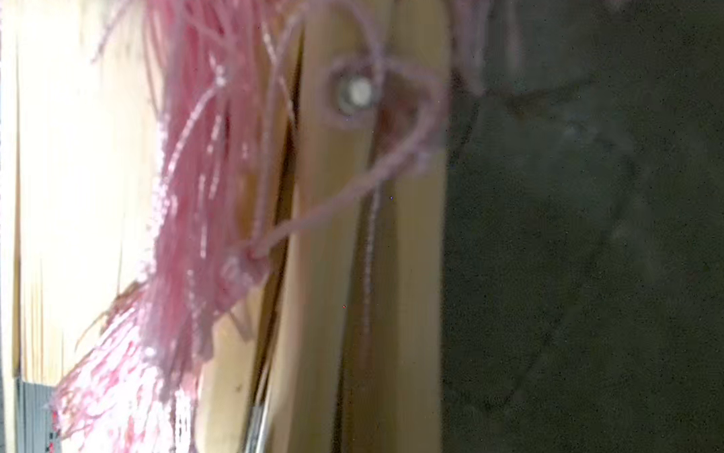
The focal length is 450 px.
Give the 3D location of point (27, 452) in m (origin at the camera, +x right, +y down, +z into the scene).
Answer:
(-0.112, 0.070, 0.131)

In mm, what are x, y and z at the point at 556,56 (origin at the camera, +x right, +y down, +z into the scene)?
(30, -24, 79)

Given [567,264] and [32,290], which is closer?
[567,264]

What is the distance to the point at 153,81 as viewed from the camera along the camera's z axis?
8.6cm

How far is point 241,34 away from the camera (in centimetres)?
7.3

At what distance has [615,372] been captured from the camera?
3.29 inches

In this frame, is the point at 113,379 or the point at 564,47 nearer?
the point at 564,47

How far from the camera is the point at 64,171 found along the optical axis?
9.7 cm

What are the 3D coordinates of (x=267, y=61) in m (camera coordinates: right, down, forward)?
(-0.016, -0.024, 0.073)

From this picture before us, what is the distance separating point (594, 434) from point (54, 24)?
129 mm

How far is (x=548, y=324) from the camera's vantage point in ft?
0.286

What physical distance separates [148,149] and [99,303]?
0.135 feet

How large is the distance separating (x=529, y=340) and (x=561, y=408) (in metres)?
0.013

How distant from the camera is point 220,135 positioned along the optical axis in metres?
0.076

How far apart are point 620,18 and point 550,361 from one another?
53 mm

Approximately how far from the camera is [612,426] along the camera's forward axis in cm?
8.5

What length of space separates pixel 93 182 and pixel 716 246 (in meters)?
0.115

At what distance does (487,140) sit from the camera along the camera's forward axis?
0.086 metres

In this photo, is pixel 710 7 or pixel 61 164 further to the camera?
pixel 61 164

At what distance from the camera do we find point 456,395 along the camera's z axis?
0.320ft

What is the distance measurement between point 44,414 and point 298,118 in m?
0.119
